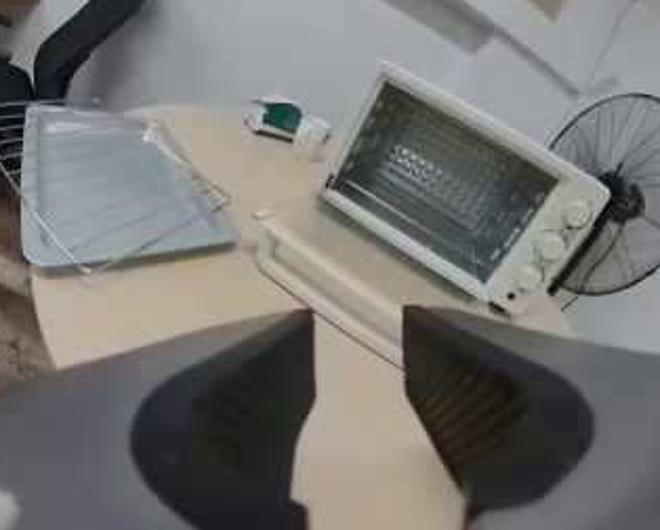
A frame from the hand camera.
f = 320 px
**From the camera, how far is the spot at pixel (537, 270), in inches? Return JSON.**
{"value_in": 17.5}

**As seen in the photo, which lies farther from the camera: the spot at pixel (602, 322) or the spot at pixel (211, 150)? Return JSON.**
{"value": "spot at pixel (602, 322)"}

**Which is closer to the camera if you compare the spot at pixel (74, 345) and the spot at pixel (457, 211)? Return JSON.**
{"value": "spot at pixel (74, 345)"}

